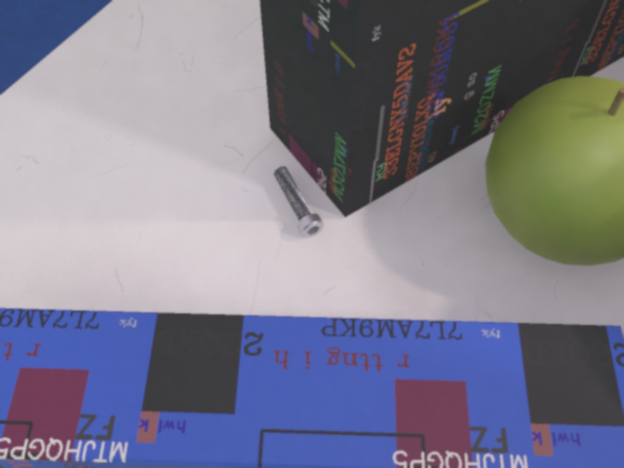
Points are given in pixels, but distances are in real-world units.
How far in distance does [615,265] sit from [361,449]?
13.1cm

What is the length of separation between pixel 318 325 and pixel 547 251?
0.277 ft

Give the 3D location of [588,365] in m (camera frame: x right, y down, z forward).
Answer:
(0.078, 0.037, 0.206)

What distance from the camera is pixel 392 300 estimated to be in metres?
0.26

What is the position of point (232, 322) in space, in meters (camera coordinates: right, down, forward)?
(-0.023, 0.026, 0.213)

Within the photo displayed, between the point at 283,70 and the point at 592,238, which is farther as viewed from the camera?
the point at 283,70

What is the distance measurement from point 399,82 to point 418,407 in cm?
10.0

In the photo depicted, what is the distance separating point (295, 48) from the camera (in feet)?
0.79

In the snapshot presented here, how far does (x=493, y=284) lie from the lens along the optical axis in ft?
0.86

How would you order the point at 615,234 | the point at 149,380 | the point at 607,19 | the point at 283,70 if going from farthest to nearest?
the point at 607,19
the point at 283,70
the point at 615,234
the point at 149,380

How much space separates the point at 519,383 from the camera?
203 mm

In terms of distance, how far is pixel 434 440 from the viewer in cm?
19.4

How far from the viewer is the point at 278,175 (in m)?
0.28

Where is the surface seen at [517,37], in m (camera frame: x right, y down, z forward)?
(0.071, -0.068, 0.254)

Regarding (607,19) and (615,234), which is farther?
(607,19)

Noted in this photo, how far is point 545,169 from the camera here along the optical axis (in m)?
0.23

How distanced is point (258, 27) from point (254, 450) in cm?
20.7

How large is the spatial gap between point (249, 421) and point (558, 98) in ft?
0.46

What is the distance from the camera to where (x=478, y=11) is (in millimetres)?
227

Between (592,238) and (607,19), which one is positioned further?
(607,19)

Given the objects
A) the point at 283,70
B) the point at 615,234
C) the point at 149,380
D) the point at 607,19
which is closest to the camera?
the point at 149,380

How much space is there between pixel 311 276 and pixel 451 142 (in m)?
0.08

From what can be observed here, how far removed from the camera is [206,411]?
7.83 inches
